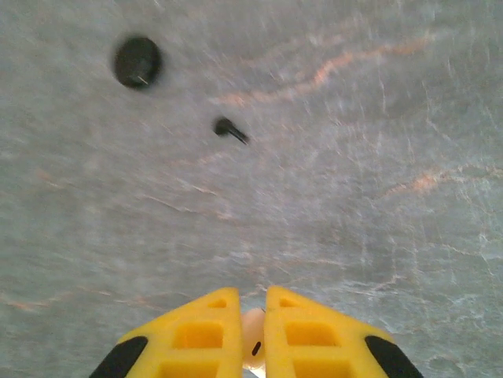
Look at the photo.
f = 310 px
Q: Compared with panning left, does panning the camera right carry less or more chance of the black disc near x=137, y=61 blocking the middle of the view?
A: Less
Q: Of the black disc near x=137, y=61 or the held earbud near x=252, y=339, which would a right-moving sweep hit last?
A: The held earbud
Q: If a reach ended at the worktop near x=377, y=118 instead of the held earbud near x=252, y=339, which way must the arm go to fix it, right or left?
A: Left
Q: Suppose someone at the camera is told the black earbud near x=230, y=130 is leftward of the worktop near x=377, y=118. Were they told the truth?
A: Yes
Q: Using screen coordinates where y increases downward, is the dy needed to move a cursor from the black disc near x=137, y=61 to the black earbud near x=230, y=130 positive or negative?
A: Positive
